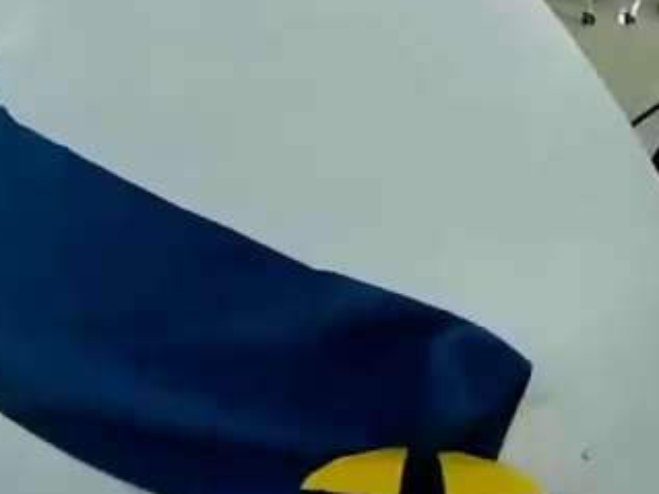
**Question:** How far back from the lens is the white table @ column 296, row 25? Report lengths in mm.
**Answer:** I'd say 236 millimeters.

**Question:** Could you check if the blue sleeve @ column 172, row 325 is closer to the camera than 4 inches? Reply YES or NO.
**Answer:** NO.

